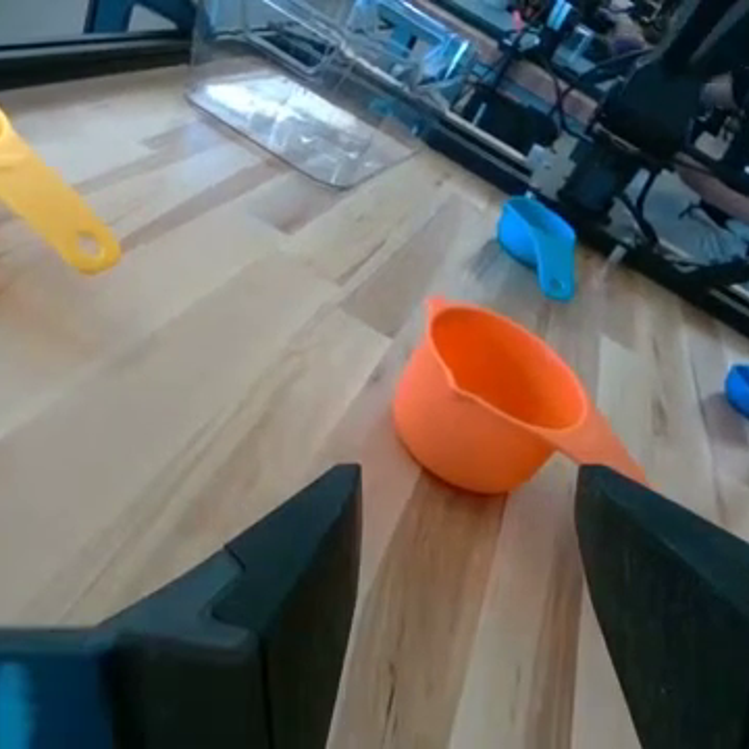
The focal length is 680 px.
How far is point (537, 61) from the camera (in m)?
1.678
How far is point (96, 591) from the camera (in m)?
0.203
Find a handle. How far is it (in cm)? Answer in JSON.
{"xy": [3, 165], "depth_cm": 27.2}
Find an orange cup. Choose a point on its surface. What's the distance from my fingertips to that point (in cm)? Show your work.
Where the fingertips would meet: at (479, 498), depth ≈ 11.0 cm
Orange cup: at (487, 440), depth ≈ 28.9 cm
Forward = object depth − fingertip depth = 28.9 − 11.0 = 17.9 cm
Right of the fingertips ≈ 2.0 cm
Down from the fingertips ≈ 0.6 cm
Total distance = √(forward² + right² + down²) = √(17.9² + 2.0² + 0.6²) = 18.0 cm
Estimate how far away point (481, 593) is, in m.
0.274
